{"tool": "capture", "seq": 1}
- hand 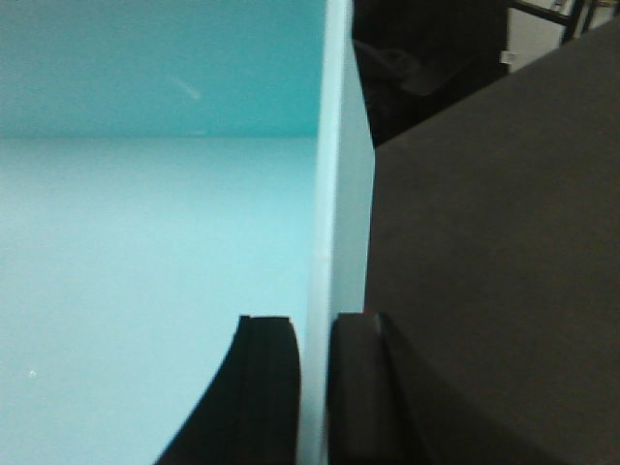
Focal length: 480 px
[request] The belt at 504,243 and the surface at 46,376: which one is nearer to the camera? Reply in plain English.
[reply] The surface at 46,376.
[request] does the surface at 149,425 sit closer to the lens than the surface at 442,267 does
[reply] yes
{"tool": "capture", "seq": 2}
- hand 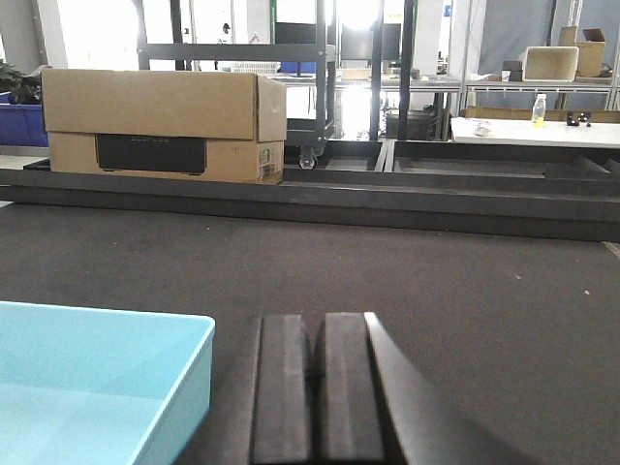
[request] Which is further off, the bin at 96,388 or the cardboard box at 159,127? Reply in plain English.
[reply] I'd go with the cardboard box.
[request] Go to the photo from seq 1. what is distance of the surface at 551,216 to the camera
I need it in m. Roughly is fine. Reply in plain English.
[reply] Around 0.57 m.
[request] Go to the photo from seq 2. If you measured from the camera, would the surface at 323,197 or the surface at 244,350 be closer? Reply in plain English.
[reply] The surface at 244,350 is closest.
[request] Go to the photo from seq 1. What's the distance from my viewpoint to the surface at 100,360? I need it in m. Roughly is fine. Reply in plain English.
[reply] Somewhere near 0.21 m.
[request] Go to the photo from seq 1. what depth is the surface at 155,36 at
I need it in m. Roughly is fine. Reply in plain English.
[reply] About 0.19 m from the camera.
